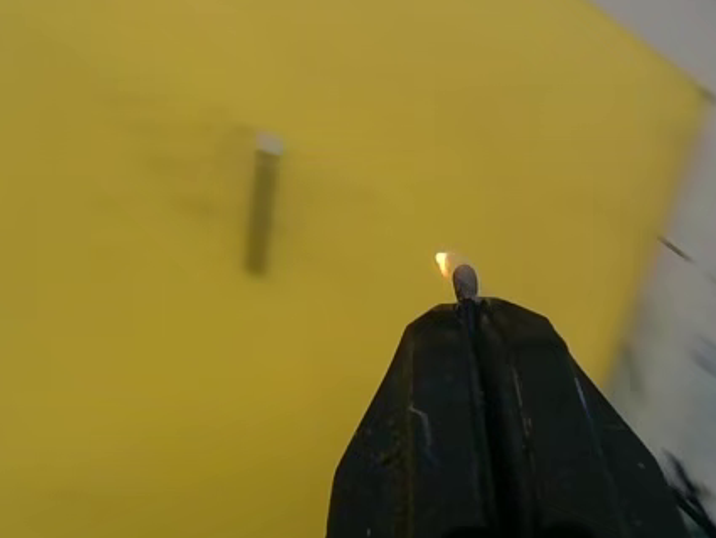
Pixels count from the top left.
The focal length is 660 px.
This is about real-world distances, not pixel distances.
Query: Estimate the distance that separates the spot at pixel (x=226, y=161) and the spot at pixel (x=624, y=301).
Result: 158 mm.
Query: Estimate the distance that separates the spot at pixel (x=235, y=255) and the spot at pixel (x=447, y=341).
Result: 136 mm.
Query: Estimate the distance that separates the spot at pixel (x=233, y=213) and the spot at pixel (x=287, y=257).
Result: 22 mm.
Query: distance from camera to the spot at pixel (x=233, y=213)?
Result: 214 mm.
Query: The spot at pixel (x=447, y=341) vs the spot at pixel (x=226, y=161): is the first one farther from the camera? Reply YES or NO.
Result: NO.
